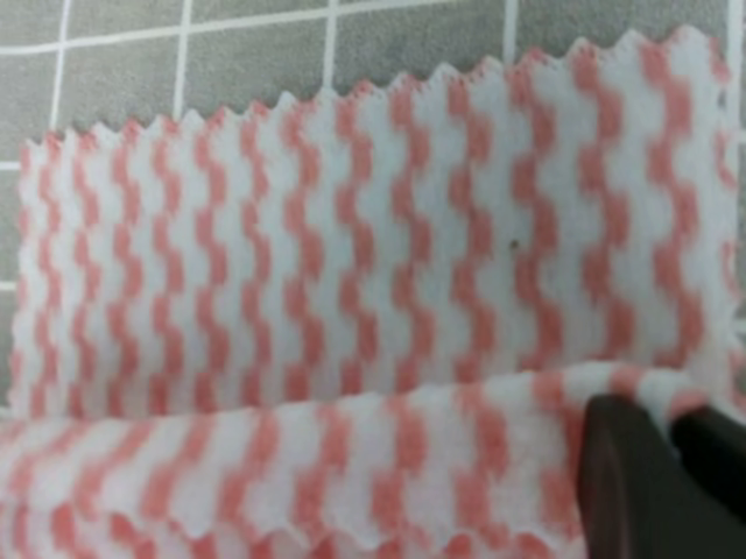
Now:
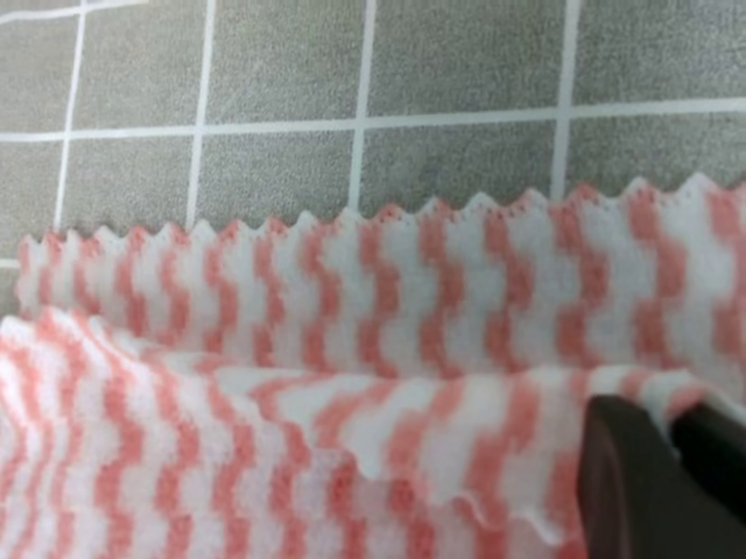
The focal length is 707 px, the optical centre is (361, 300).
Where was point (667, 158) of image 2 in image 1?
[602, 20]
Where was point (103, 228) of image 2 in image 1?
[99, 124]
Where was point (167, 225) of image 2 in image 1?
[158, 117]
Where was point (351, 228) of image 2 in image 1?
[328, 105]
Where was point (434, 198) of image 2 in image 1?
[402, 72]
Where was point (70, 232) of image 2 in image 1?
[68, 130]
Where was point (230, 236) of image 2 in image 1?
[217, 122]
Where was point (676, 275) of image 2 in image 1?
[611, 120]
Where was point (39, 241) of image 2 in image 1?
[38, 143]
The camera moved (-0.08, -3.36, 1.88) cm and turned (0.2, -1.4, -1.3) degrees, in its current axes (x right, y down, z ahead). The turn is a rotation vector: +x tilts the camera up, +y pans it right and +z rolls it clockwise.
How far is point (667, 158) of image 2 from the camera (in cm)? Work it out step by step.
In image 1: (602, 20)
Lens distortion: small
With the camera's turn undone = (602, 20) rotated by (-0.2, 1.4, 1.3) degrees = (627, 26)
Shift in y = 26 - 158 = -132 px
Pixels from centre = 26 - 300 = -274 px
Depth = (focal length * move down - pixels from centre * move ahead) / shift = (707 * (-3.36) - (-274) * 1.88) / (-132) = (-2375.52 - (-515.12)) / (-132) = -1860.4 / (-132) = 14.1 cm
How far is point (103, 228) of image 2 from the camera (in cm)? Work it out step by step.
In image 1: (99, 124)
Lens distortion: small
With the camera's turn undone = (99, 124) rotated by (-0.2, 1.4, 1.3) degrees = (123, 122)
Shift in y = 122 - 228 = -106 px
Pixels from centre = 122 - 300 = -178 px
Depth = (focal length * move down - pixels from centre * move ahead) / shift = (707 * (-3.36) - (-178) * 1.88) / (-106) = (-2375.52 - (-334.64)) / (-106) = -2040.88 / (-106) = 19.3 cm
